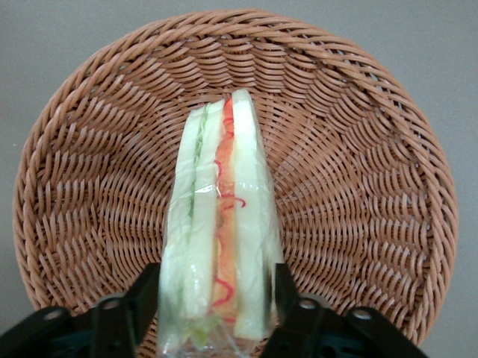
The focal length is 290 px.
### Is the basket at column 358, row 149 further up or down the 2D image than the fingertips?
up

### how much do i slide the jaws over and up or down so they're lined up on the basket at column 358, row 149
right: 9.8 cm and up: 6.8 cm

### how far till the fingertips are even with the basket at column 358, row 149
5.8 cm

